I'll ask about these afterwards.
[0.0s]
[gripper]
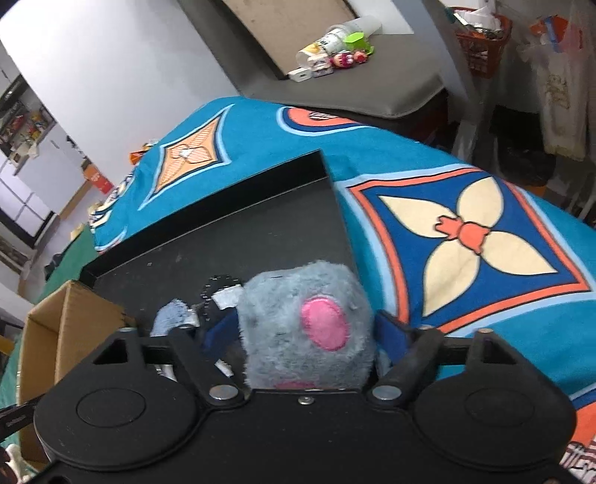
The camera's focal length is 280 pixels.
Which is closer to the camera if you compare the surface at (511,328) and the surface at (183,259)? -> the surface at (511,328)
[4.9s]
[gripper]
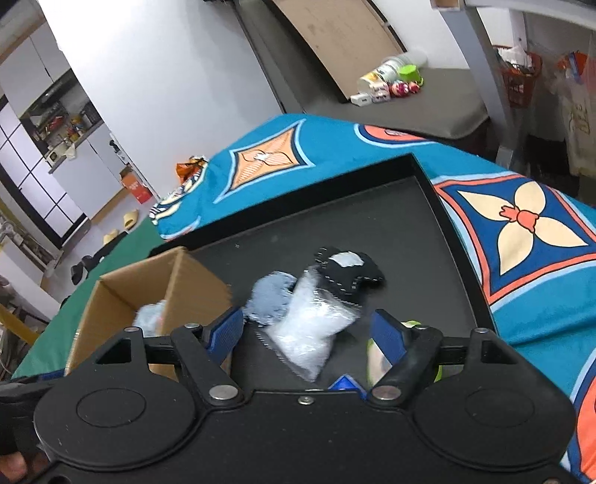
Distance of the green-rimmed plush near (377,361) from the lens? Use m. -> about 0.164 metres
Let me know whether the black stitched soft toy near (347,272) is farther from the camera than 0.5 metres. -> no
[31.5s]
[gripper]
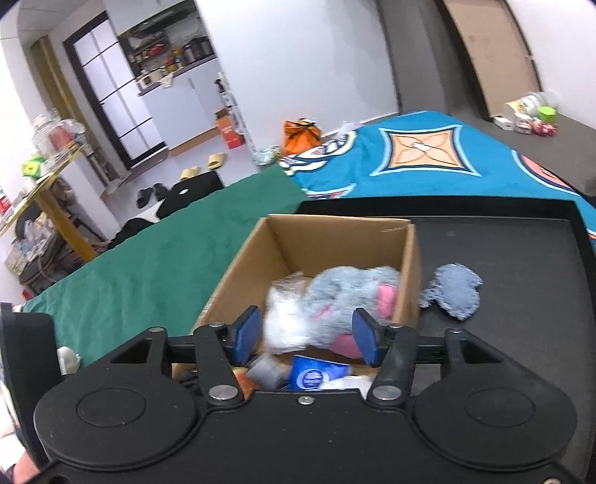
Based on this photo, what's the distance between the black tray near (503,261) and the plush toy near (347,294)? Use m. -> about 0.192 metres
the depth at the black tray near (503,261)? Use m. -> about 0.246 metres
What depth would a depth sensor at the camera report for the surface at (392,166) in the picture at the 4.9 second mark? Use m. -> about 0.282 metres
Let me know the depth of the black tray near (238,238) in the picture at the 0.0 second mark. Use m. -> about 0.250 metres
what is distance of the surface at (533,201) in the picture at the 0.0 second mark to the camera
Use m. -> about 0.164 metres
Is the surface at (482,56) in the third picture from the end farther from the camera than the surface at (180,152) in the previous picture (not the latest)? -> no
